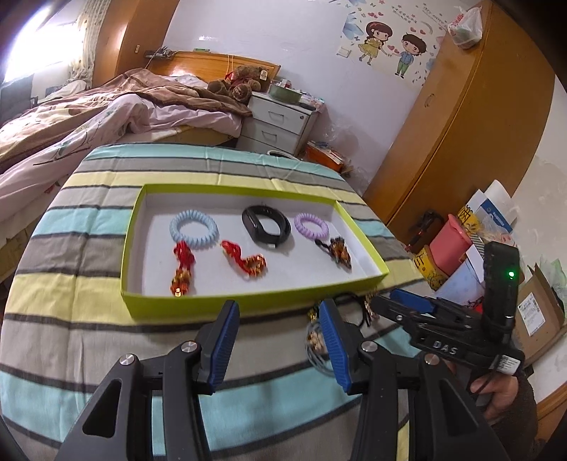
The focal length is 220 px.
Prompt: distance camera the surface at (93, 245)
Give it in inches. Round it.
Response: 6

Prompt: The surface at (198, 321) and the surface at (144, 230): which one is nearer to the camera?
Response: surface at (198, 321)

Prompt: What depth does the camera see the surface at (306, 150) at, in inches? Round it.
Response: 57

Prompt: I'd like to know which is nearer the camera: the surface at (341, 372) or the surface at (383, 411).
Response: surface at (383, 411)

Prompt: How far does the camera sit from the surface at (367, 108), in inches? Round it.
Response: 52

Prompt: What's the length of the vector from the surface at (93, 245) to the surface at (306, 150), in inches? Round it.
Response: 59

